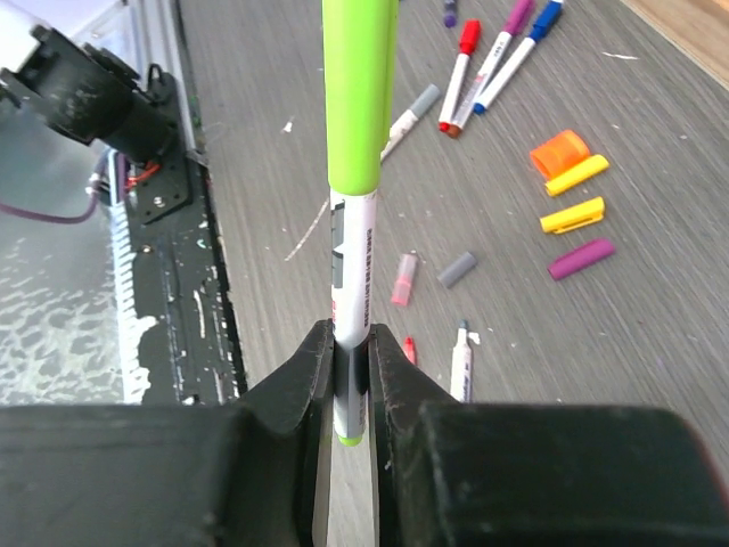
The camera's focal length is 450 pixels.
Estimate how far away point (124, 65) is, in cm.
44.0
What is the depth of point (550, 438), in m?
0.032
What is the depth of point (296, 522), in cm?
6.5
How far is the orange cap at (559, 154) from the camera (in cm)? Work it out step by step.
True size ≈ 2.7 cm
Edges: (550, 139), (569, 169)
Apparent size = √((569 − 550)² + (169 − 139)²) = 36 px
Depth = focal length × true size / apparent size = 450 × 2.7 / 36 = 33.8 cm
